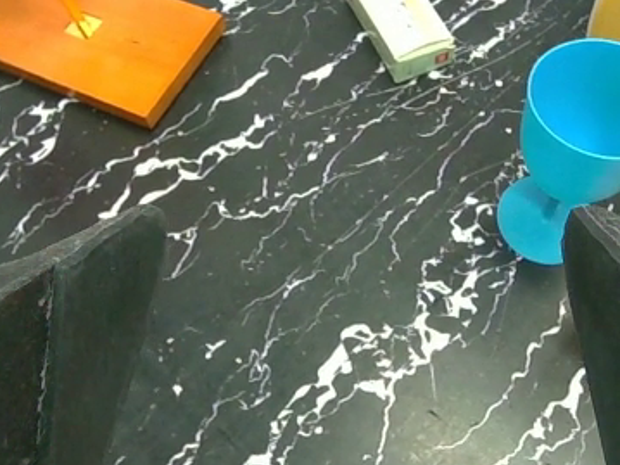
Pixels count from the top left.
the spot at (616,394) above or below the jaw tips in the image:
below
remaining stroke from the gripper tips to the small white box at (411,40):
340 mm
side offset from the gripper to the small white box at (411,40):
24 mm to the right
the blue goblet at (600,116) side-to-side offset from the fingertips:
139 mm to the right
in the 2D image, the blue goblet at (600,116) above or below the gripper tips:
above
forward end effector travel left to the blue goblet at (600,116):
203 mm
